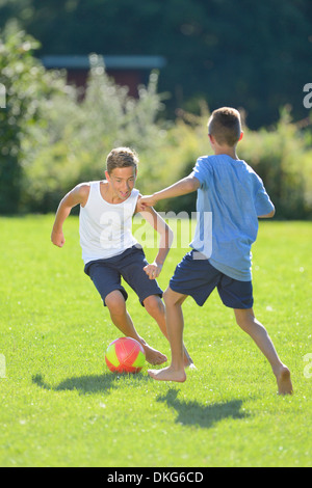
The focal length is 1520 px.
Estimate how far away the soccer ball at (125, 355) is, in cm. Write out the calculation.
Endpoints: (105, 355), (145, 355)
Real span ≈ 29.3 cm
Span in the image = 145 − 105 = 40 px
Distance from the camera = focal length × real span ÷ span in the image = 1520 × 29.3 ÷ 40 = 1113.4 cm
